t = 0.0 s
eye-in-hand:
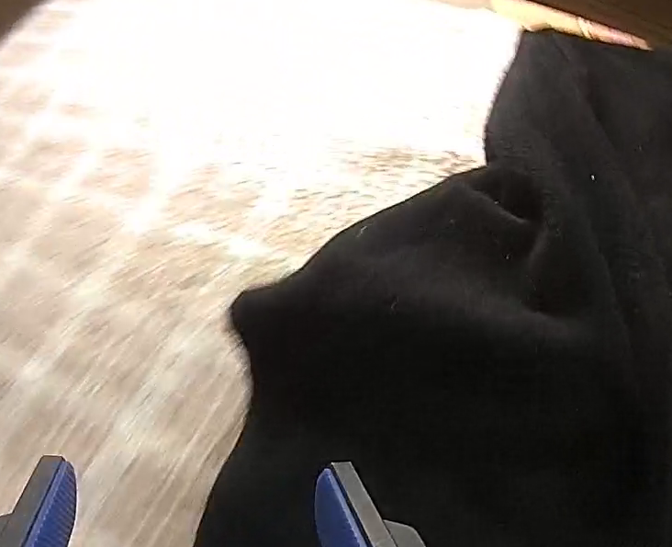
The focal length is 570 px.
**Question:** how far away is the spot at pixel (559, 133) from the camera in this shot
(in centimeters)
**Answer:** Somewhere near 20.1 cm.

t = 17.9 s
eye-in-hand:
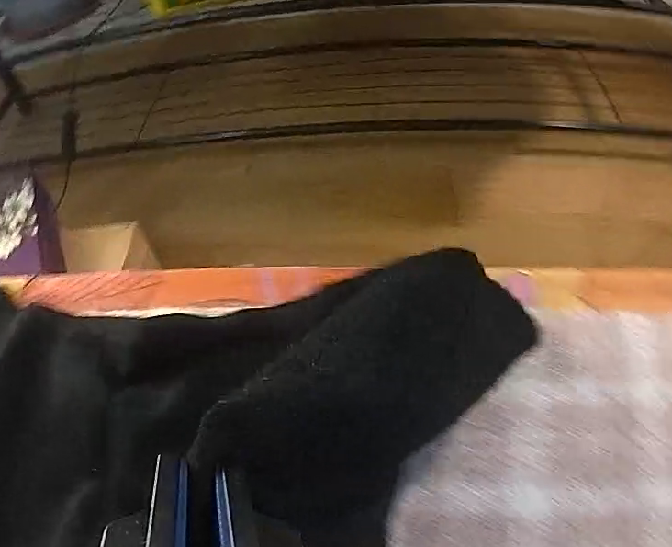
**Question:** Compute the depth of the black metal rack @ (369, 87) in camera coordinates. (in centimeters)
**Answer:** It's roughly 88.7 cm from the lens.

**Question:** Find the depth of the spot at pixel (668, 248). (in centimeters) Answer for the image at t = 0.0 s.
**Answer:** It's 18.7 cm away.

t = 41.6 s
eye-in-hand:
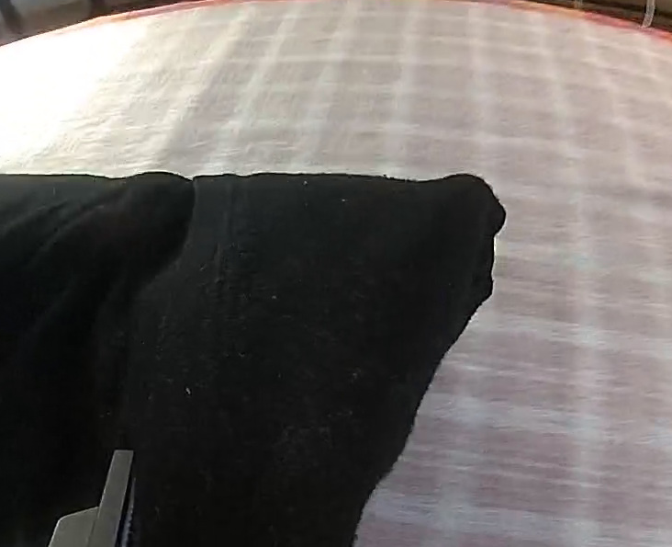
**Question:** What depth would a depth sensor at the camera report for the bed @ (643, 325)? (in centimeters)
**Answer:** Its depth is about 22.1 cm.

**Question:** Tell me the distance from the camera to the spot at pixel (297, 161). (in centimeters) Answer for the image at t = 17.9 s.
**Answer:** About 81.0 cm.

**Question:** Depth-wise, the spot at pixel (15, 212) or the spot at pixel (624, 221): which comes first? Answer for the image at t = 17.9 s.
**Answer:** The spot at pixel (15, 212) sits closer.

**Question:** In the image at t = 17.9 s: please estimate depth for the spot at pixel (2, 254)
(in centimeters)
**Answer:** The spot at pixel (2, 254) sits about 49.6 cm away.

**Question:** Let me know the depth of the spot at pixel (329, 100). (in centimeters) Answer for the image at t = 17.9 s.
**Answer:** 87.7 cm or so.

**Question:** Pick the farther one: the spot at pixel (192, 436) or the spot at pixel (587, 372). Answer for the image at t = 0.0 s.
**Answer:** The spot at pixel (192, 436) is deeper.

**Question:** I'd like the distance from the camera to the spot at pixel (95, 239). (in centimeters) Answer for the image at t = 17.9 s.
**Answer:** Its depth is about 67.5 cm.

